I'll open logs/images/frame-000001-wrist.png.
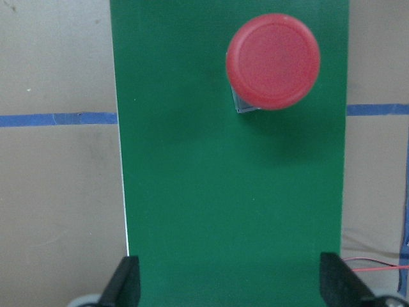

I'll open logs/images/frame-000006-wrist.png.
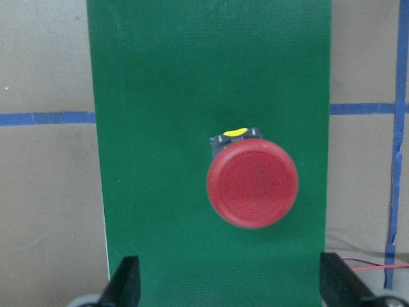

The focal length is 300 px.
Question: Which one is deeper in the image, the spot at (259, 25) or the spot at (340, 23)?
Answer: The spot at (340, 23).

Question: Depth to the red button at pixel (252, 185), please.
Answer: 0.152 m.

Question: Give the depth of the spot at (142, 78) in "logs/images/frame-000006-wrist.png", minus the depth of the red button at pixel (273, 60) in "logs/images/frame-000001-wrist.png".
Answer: 0.057 m.

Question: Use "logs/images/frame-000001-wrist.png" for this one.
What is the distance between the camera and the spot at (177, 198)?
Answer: 0.201 m.

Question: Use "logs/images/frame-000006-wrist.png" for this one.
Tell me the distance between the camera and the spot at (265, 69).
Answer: 0.186 m.

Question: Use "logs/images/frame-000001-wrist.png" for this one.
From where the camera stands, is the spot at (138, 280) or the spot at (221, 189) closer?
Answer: The spot at (138, 280).

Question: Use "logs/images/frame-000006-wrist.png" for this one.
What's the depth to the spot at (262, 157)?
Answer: 0.151 m.

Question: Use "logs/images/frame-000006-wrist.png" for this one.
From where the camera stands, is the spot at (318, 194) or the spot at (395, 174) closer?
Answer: The spot at (318, 194).

